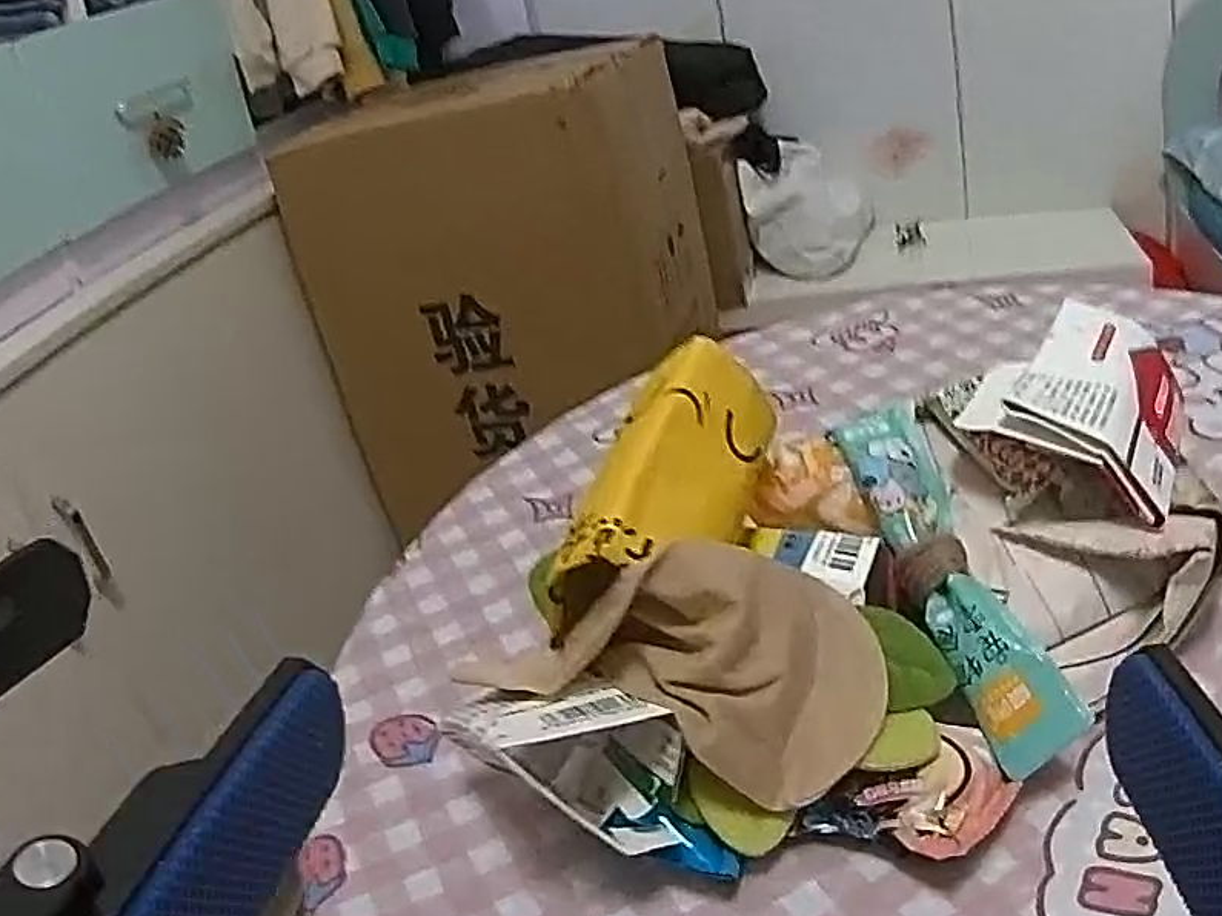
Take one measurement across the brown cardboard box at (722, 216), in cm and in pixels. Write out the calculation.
Real size ≈ 24.9 cm
Edge pixels: (708, 146), (740, 306)
Size in pixels = √((740 − 708)² + (306 − 146)²) = 163 px
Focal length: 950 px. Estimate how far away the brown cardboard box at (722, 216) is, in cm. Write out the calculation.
Distance = focal length × real size / size in pixels = 950 × 24.9 / 163 = 145.1 cm
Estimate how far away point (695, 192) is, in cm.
137.4
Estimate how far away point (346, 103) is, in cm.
129.7
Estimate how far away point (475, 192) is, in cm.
101.2
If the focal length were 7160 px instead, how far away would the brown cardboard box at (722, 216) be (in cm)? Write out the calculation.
Distance = focal length × real size / size in pixels = 7160 × 24.9 / 163 = 1093.8 cm
